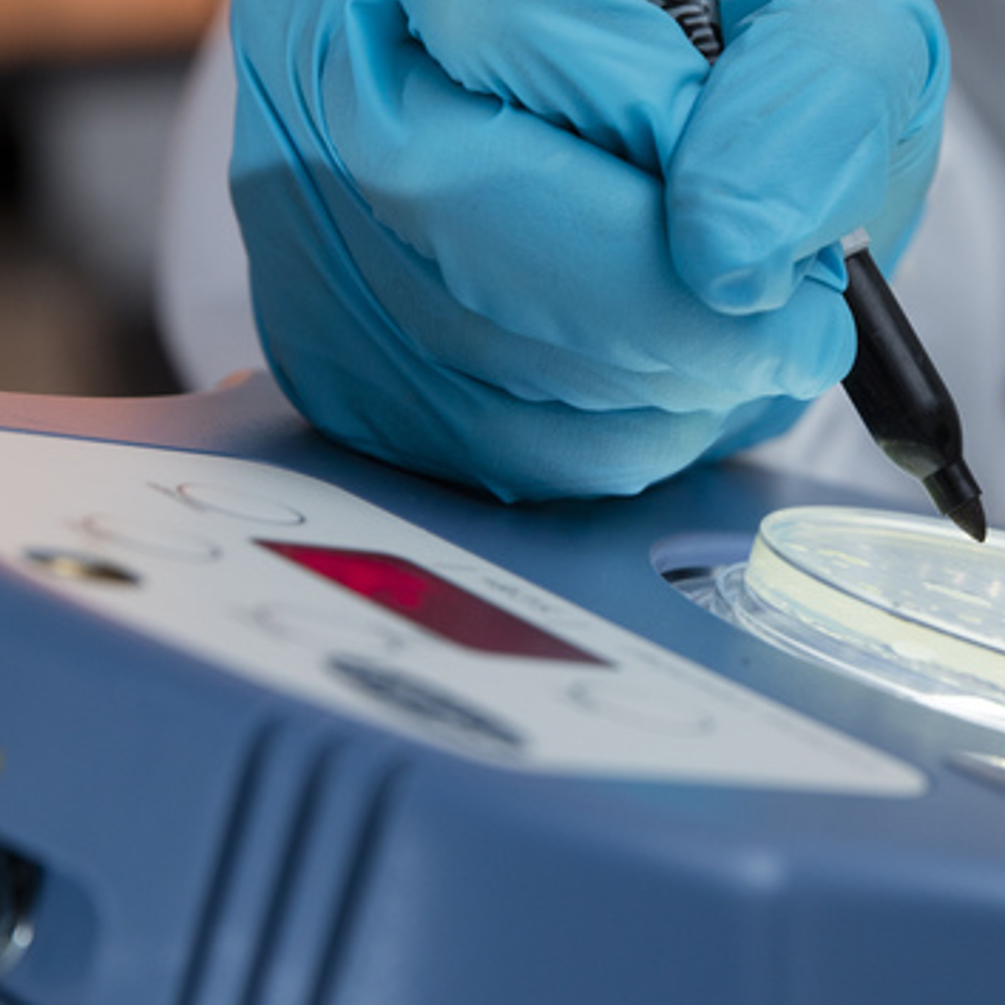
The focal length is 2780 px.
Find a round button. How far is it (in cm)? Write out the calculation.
Pixel: (151, 537)
Endpoints: (78, 523), (220, 555)
Size in the image = √((220 − 78)² + (555 − 523)²) = 146 px
Real size ≈ 1.6 cm
Depth = focal length × real size ÷ size in the image = 2780 × 1.6 ÷ 146 = 30.5 cm
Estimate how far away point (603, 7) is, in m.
0.343
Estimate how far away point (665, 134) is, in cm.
34.0
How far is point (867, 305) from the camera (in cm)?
35.9
